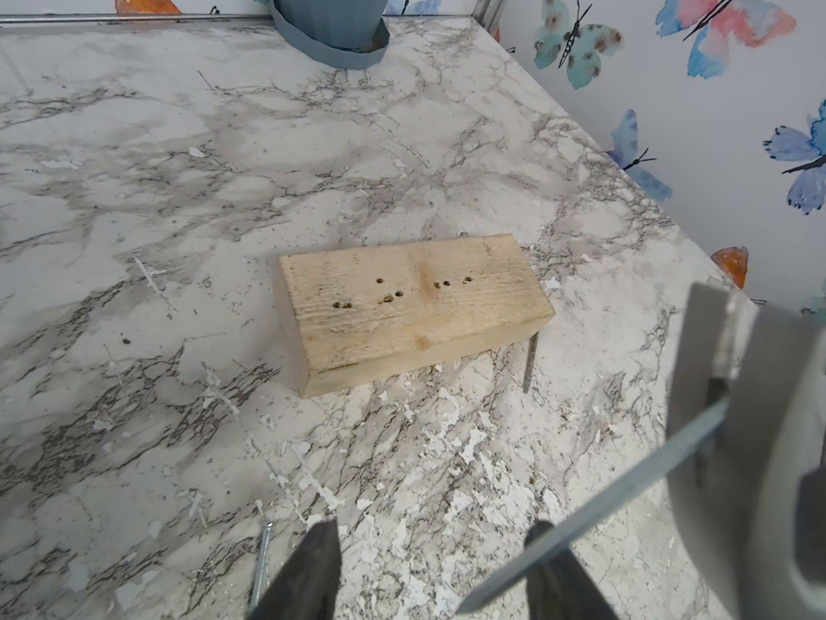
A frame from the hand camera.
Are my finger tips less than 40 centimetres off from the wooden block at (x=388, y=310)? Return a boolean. True
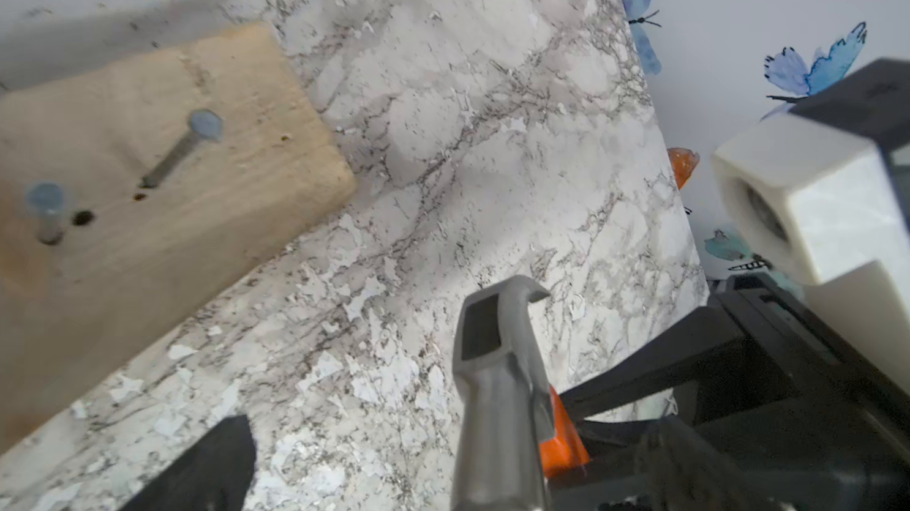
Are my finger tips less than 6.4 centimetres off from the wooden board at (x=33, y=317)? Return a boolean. False
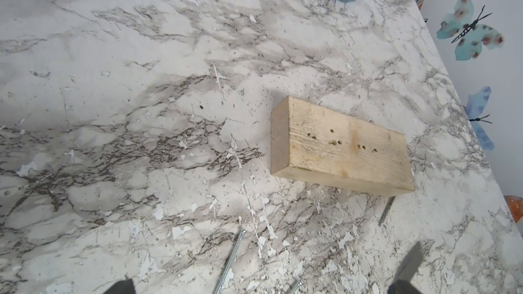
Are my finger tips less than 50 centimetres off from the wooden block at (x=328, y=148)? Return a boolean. True
